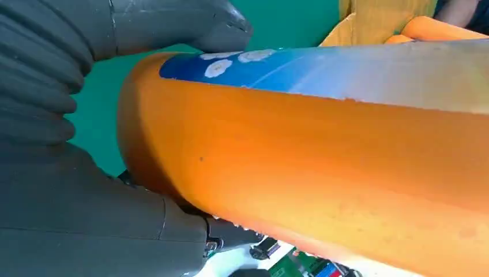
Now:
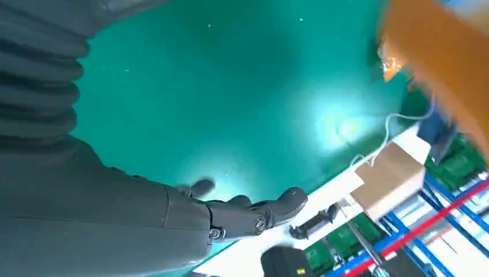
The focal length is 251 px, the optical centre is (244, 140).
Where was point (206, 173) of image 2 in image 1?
hidden
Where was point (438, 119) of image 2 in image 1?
hidden
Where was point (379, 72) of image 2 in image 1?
hidden
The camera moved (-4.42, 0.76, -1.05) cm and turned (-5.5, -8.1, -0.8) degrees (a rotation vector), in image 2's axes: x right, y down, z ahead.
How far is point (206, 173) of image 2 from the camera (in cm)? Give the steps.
Match in image 1: hidden, so can't triangulate
Estimated depth ≈ 49.3 cm
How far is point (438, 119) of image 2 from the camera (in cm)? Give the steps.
Match in image 1: hidden, so can't triangulate
Estimated depth ≈ 70.0 cm
